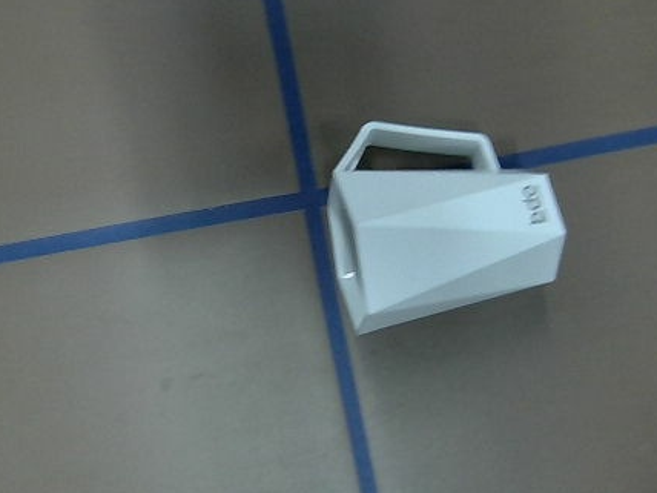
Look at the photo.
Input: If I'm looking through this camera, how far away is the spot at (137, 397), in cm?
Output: 41.4 centimeters
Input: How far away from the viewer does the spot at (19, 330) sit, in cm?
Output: 40.4 centimeters
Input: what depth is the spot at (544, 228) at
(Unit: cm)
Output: 35.4 centimeters
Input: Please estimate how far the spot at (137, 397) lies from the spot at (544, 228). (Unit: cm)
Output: 24.7 centimeters
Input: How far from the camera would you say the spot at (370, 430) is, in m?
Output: 0.428 meters
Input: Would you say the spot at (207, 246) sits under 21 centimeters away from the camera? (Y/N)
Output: N
